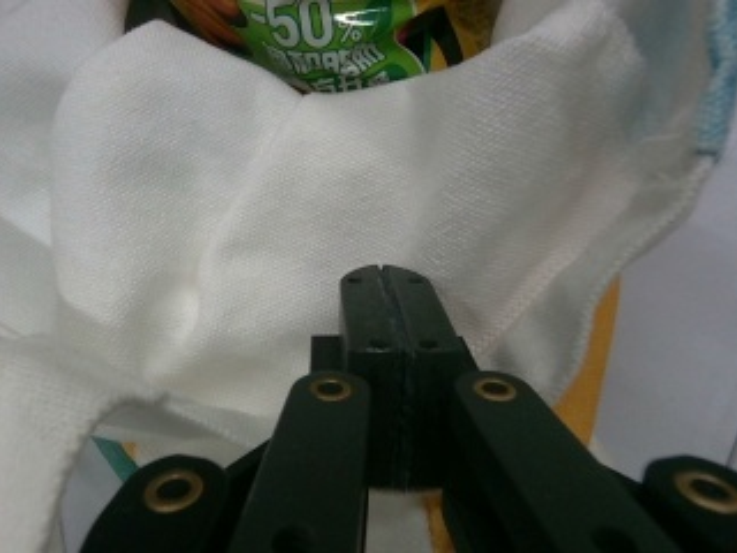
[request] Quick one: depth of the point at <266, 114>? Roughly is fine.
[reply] approx. 11 centimetres
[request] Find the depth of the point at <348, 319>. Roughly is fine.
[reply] approx. 9 centimetres
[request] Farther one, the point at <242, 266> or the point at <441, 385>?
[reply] the point at <242, 266>
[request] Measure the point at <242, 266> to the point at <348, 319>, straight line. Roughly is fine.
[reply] approx. 3 centimetres
